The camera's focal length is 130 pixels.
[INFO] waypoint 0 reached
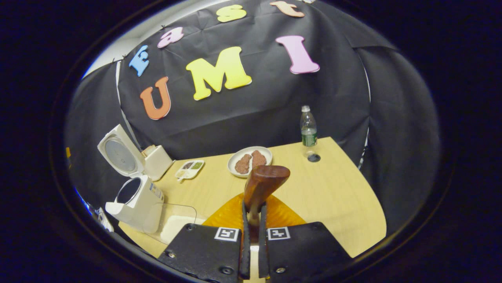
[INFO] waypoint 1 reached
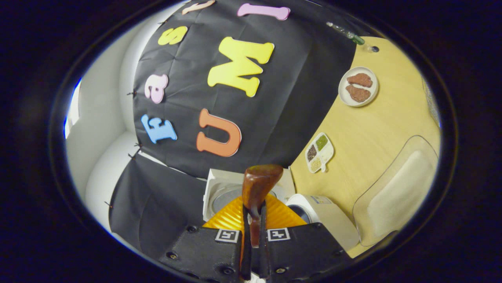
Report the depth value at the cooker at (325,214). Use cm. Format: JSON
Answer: {"result_cm": 21.9}
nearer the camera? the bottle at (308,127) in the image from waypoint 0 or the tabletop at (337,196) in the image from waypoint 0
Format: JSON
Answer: {"result": "tabletop"}
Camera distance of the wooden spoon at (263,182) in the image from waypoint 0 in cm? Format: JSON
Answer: {"result_cm": 8.6}
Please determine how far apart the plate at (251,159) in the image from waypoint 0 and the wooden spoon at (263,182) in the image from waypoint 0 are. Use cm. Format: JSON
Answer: {"result_cm": 48.7}
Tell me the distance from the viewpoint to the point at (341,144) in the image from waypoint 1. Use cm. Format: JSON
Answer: {"result_cm": 38.7}
